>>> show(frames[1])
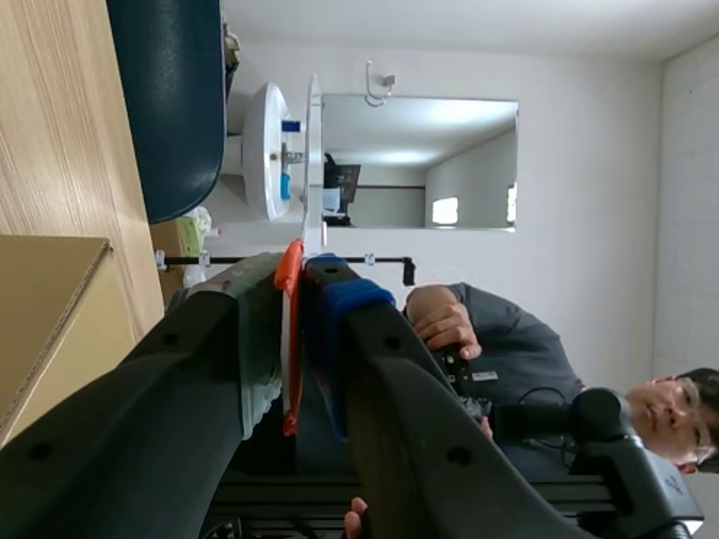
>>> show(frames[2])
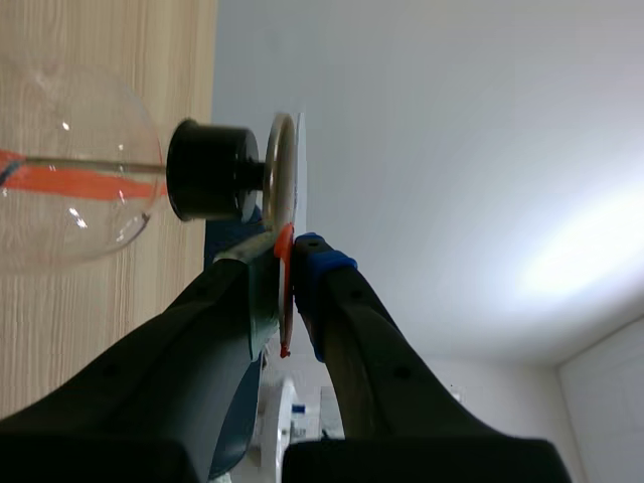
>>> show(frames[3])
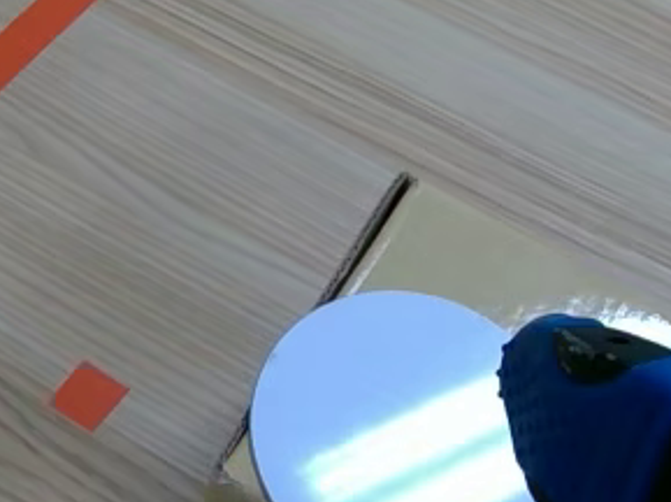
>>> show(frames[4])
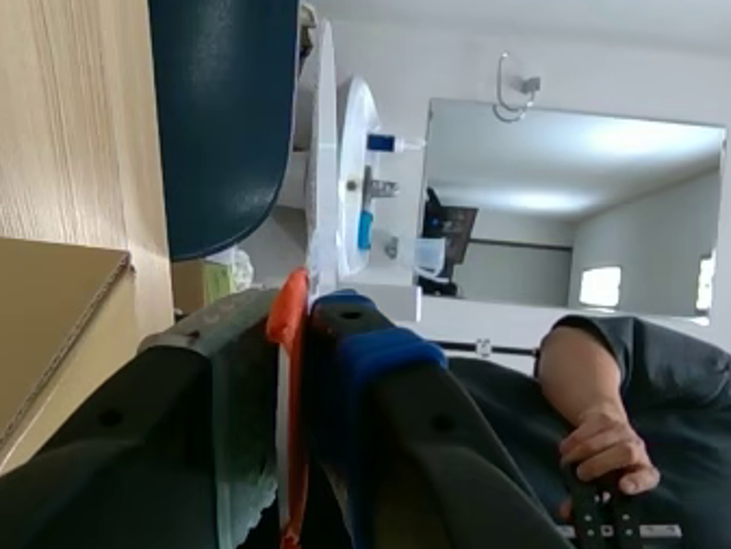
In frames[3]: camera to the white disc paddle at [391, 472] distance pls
19 centimeters
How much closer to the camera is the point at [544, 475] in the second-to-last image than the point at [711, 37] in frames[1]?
227 centimeters
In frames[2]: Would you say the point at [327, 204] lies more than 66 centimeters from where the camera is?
Yes
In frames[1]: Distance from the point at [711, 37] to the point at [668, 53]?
21 centimeters
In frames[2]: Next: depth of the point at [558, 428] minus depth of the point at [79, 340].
219 centimeters
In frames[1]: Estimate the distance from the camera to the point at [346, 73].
260 centimeters
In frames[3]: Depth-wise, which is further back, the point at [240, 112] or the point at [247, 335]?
The point at [240, 112]
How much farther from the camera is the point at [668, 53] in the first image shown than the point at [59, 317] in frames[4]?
240 centimeters
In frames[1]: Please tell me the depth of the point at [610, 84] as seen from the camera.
266 centimeters
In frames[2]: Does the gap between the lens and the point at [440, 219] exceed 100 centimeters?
Yes
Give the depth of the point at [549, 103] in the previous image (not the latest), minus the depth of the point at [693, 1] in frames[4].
-187 centimeters
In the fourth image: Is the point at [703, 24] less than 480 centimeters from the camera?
Yes
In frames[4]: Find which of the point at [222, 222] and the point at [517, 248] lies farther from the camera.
The point at [517, 248]
